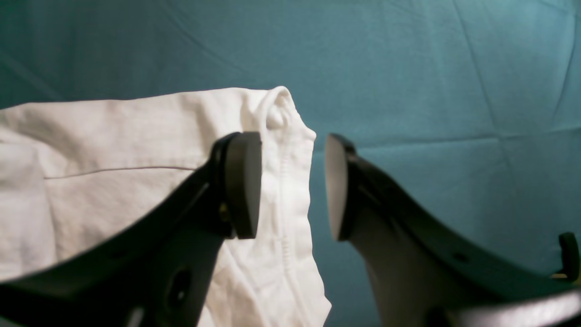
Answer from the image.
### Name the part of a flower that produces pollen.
The anther

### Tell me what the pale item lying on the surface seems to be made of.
It seems to be made of a soft woven or knitted fabric.

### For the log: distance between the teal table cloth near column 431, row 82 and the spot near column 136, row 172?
I get 0.329 m.

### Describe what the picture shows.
A black two-fingered gripper is over a rumpled cream-coloured piece of fabric on a dark teal, creased cloth, with a small colourful object at the right edge.

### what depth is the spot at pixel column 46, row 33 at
0.229 m, roughly.

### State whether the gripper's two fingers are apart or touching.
Apart

